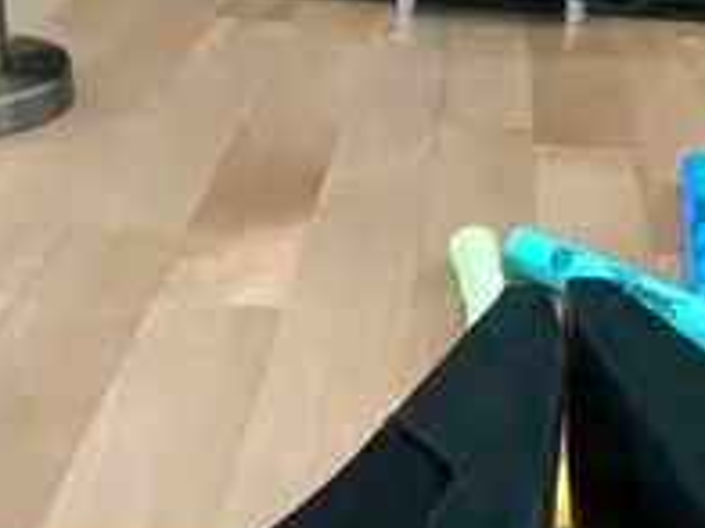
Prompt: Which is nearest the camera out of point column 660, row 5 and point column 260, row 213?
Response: point column 260, row 213

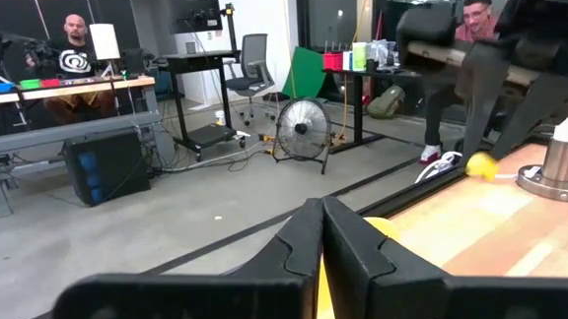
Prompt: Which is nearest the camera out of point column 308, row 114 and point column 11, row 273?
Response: point column 11, row 273

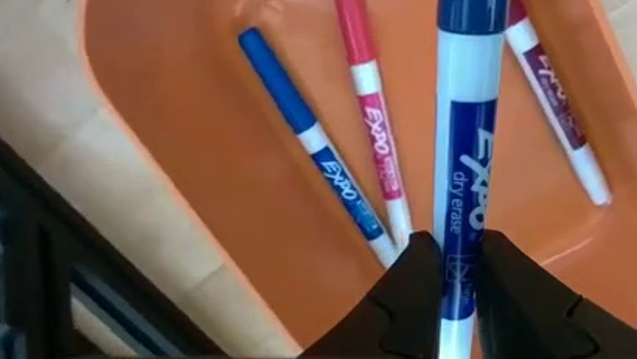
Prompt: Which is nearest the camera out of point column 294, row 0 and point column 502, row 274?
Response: point column 502, row 274

